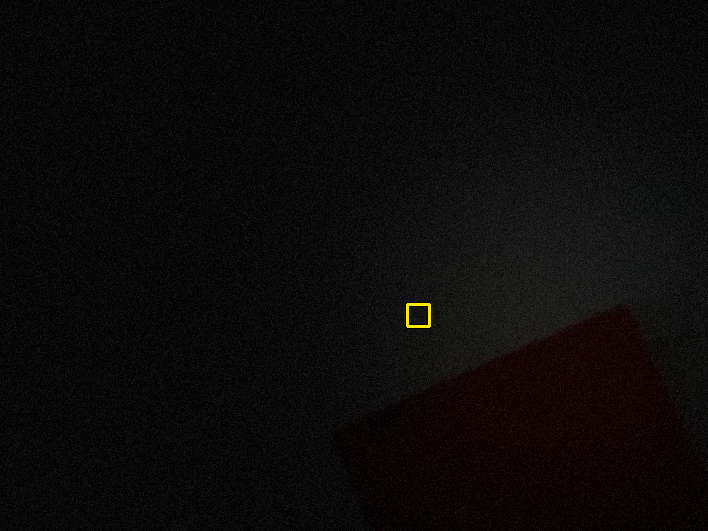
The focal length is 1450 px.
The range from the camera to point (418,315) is twenty-seven centimetres.
